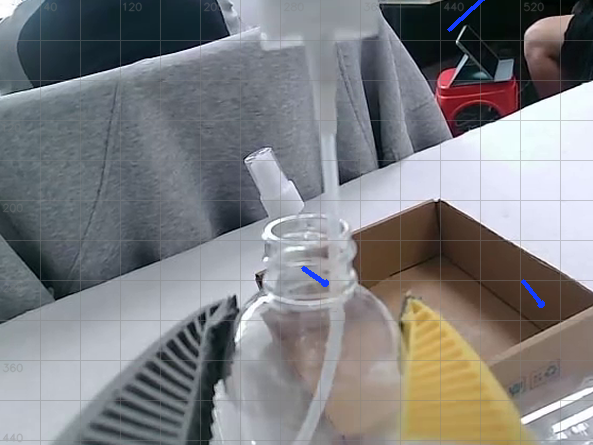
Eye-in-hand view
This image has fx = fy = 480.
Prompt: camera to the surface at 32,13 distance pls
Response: around 70.2 centimeters

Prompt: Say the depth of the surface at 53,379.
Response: around 37.2 centimeters

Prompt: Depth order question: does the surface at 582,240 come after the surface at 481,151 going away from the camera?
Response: no

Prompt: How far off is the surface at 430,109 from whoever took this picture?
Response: around 57.3 centimeters

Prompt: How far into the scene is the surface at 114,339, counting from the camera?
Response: around 39.6 centimeters

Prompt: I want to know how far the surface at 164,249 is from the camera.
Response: around 48.6 centimeters

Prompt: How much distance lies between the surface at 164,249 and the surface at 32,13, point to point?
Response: around 47.9 centimeters

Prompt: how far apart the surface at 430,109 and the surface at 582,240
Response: around 25.5 centimeters

